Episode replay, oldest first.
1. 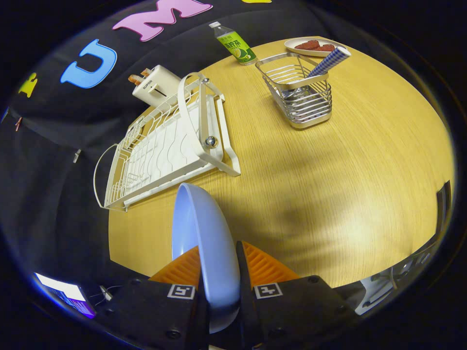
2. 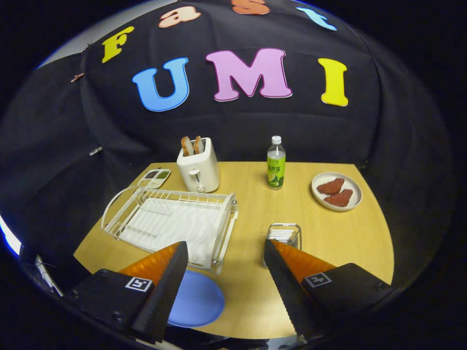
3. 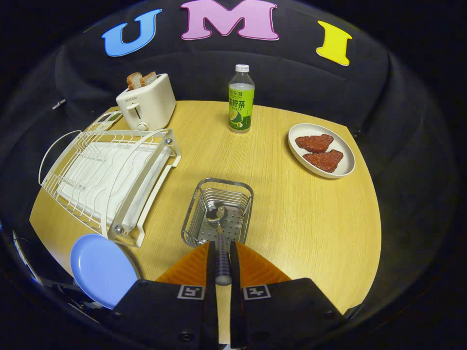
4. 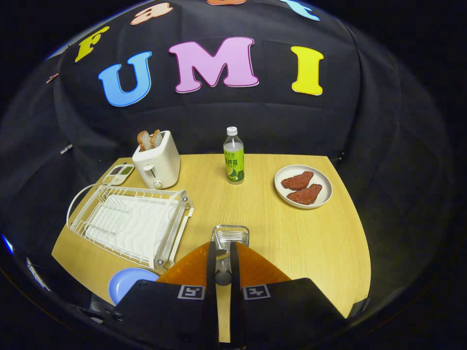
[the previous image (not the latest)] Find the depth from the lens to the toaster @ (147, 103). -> 0.319 m.
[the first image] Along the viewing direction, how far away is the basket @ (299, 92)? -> 0.225 m.
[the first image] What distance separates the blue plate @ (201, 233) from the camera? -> 0.092 m.
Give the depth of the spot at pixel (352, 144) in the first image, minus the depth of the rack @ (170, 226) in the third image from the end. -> -0.281 m.
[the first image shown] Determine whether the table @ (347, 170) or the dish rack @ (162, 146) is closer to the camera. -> The table.
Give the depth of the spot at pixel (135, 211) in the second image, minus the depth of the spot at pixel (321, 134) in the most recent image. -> -0.187 m.
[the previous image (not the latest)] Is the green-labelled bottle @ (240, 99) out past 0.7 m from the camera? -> No.
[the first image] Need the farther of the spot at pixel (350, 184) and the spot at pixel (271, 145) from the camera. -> The spot at pixel (271, 145).
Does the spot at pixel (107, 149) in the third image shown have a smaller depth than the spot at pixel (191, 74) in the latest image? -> Yes.
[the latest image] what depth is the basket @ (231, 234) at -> 0.332 m.
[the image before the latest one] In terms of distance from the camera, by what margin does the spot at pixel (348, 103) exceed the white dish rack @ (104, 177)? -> 0.202 m.
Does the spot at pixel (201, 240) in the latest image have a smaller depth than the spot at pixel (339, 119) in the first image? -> No.
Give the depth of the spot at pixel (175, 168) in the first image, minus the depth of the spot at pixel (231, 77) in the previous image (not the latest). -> -0.184 m.
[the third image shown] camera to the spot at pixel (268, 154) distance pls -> 0.369 m.
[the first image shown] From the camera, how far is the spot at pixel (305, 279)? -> 0.061 m.
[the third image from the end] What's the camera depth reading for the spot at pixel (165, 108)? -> 0.675 m.
